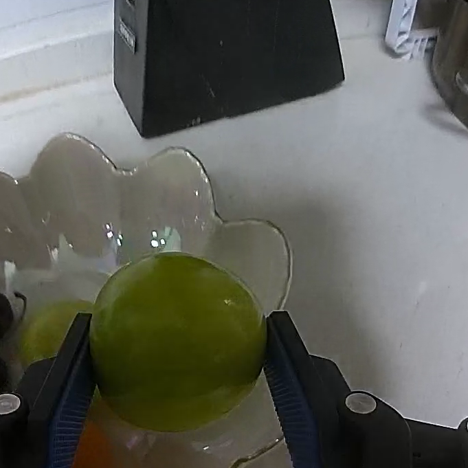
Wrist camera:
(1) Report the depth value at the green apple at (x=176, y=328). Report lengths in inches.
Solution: 3.8 inches
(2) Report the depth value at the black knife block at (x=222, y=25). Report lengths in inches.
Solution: 9.7 inches
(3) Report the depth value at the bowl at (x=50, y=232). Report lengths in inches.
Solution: 8.6 inches
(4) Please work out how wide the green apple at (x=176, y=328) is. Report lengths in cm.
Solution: 4.5 centimetres
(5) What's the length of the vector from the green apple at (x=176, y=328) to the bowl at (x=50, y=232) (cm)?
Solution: 14.1 centimetres
